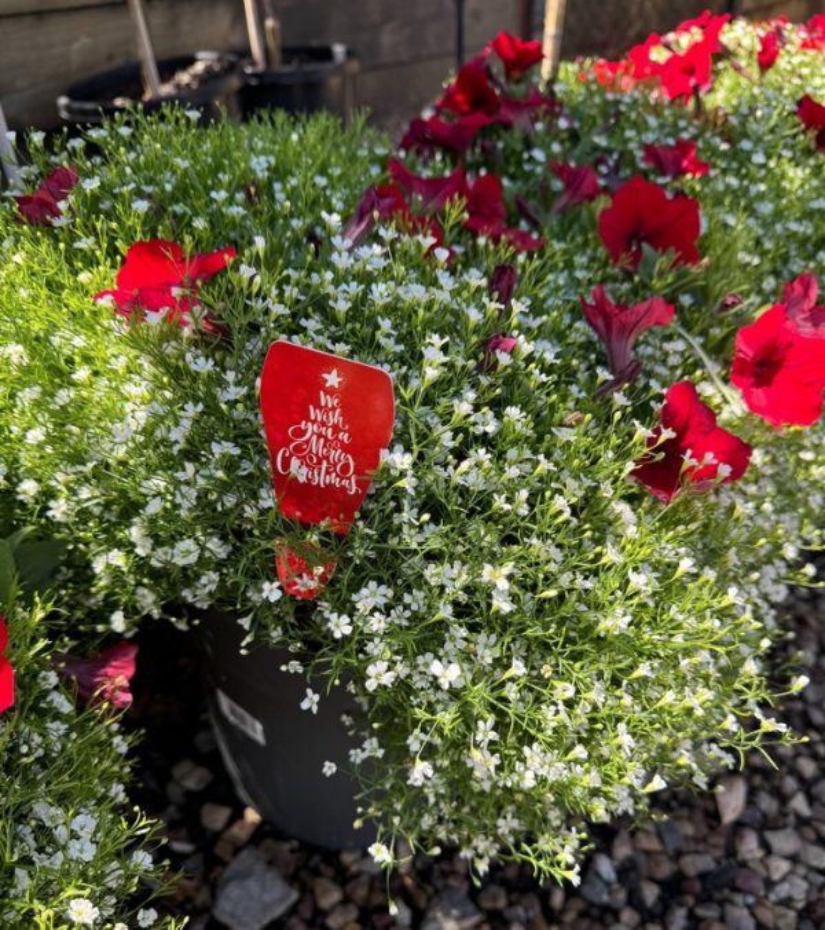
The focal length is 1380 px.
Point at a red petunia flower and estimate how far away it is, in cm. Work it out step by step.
Pixel: (164, 281)
Endpoints: (95, 296), (234, 256)
Size in pixels = sqrt((234 - 95)^2 + (296 - 256)^2) = 145 px
Physical size: about 9.1 cm
Depth = focal length * physical size / size in pixels = 1380 * 9.1 / 145 = 86.6 cm
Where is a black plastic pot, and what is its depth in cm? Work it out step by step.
Pixel: (282, 738)
Endpoints: (208, 617), (343, 848)
Size in pixels = sqrt((343 - 208)^2 + (848 - 617)^2) = 268 px
Physical size: about 19.1 cm
Depth = focal length * physical size / size in pixels = 1380 * 19.1 / 268 = 98.4 cm
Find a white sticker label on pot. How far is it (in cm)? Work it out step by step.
Pixel: (241, 718)
Endpoints: (217, 695), (266, 743)
Size in pixels = sqrt((266 - 217)^2 + (743 - 695)^2) = 69 px
Physical size: about 4.9 cm
Depth = focal length * physical size / size in pixels = 1380 * 4.9 / 69 = 98.0 cm
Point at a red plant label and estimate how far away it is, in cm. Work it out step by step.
Pixel: (323, 431)
Endpoints: (316, 350), (336, 531)
Size in pixels = sqrt((336 - 316)^2 + (531 - 350)^2) = 182 px
Physical size: about 10.9 cm
Depth = focal length * physical size / size in pixels = 1380 * 10.9 / 182 = 82.6 cm
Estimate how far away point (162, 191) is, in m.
1.03
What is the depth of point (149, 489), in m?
0.86
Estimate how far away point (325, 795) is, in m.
1.01
